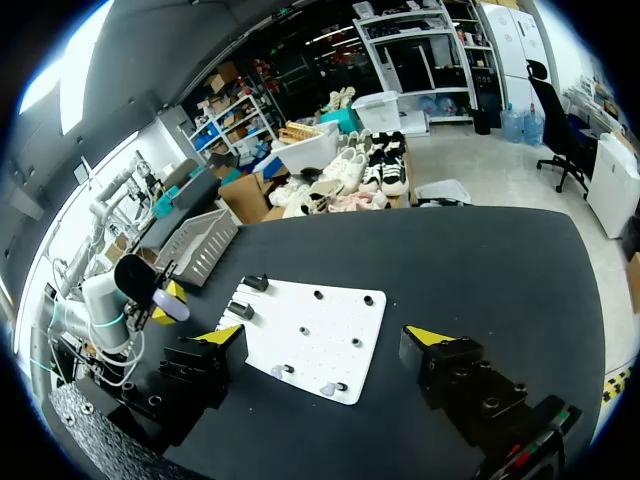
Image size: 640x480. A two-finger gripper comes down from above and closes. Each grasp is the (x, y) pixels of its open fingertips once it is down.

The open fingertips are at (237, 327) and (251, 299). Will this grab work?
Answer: No

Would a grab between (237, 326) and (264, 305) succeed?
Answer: No

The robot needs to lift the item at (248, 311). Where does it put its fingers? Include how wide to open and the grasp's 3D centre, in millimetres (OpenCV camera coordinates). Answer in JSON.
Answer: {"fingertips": [[230, 313], [260, 318]], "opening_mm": 83, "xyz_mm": [-142, 116, 344]}

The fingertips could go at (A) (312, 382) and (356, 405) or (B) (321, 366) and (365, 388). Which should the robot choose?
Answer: A

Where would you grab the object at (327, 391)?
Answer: [[331, 404], [337, 376]]

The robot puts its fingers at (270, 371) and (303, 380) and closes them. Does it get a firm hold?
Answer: Yes

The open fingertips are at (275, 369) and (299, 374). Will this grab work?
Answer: Yes

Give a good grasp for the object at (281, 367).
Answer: [[271, 364], [306, 375]]

